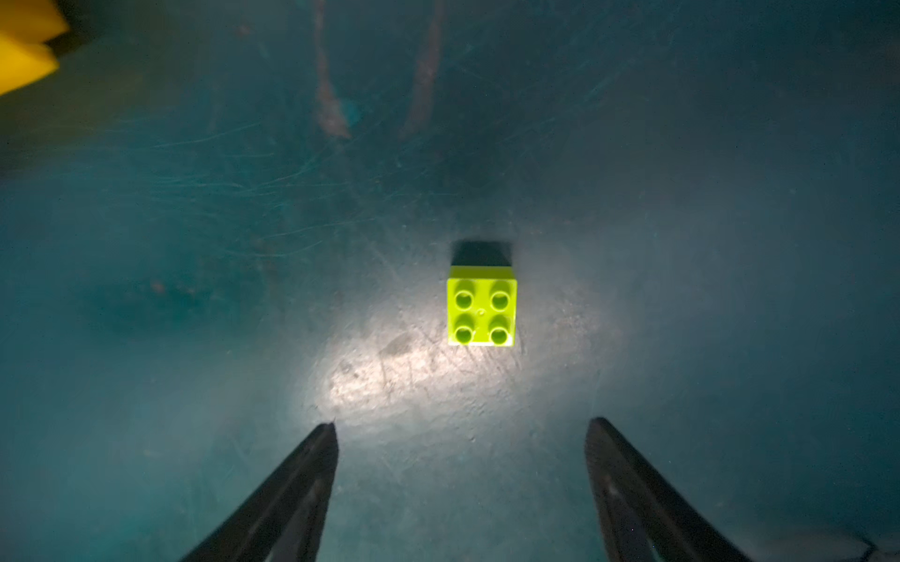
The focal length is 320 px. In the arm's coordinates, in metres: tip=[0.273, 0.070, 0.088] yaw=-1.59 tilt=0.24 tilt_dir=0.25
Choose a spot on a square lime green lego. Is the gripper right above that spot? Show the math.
Square lime green lego: at (479, 287)
Spot straight below the gripper: (466, 336)
Error right in the picture ≈ 0.005 m
Error up in the picture ≈ 0.033 m
Picture right, in the arm's axes = (cos(yaw), sin(yaw)) = (cos(-1.59), sin(-1.59)) = (-0.019, -1.000)
Picture up, in the arm's axes = (-sin(yaw), cos(yaw)) = (1.000, -0.019)
Move = error right × picture right + error up × picture up = 0.005 × (-0.019, -1.000) + 0.033 × (1.000, -0.019) = (0.033, -0.006) m
New position = tip + move = (0.273, 0.070) + (0.033, -0.006) = (0.306, 0.064) m
Distance to move = √(0.033² + (-0.006)²) = 0.034 m
Lined up (within 0.02 m)? 0.034 ≥ 0.02, so no
